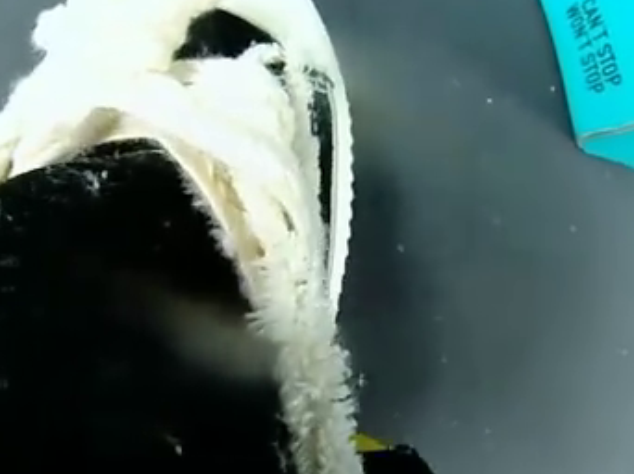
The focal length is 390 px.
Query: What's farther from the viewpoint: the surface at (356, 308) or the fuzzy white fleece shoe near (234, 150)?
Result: Of the surface at (356, 308) and the fuzzy white fleece shoe near (234, 150), the one farther from the camera is the surface at (356, 308).
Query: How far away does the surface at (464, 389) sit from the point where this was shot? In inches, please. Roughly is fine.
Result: Relative to the camera, the surface at (464, 389) sits at a depth of 6 inches.
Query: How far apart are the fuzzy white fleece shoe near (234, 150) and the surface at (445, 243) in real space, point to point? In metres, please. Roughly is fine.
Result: Between the fuzzy white fleece shoe near (234, 150) and the surface at (445, 243), the distance is 0.11 metres.
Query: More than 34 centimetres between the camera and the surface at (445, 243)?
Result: No
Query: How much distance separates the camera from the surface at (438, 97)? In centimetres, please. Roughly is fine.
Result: From where the picture was taken, the surface at (438, 97) is about 15 centimetres away.
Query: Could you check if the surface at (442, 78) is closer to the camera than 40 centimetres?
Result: Yes
